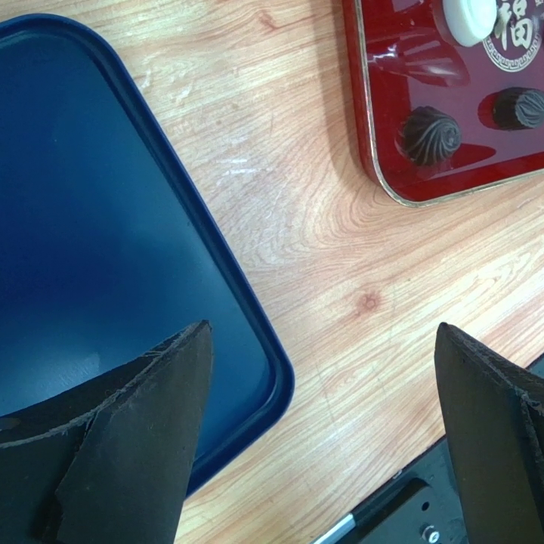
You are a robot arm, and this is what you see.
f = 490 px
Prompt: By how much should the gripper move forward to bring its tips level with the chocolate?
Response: The chocolate is 5.1 inches ahead.

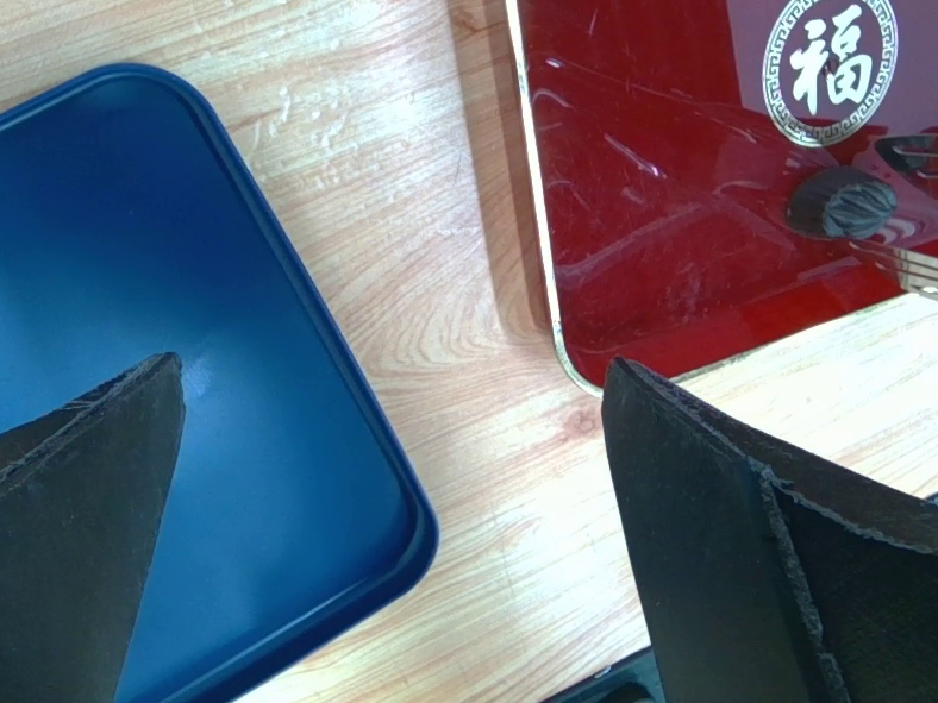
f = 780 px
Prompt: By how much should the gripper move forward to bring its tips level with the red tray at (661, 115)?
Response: The red tray at (661, 115) is 4.5 inches ahead.

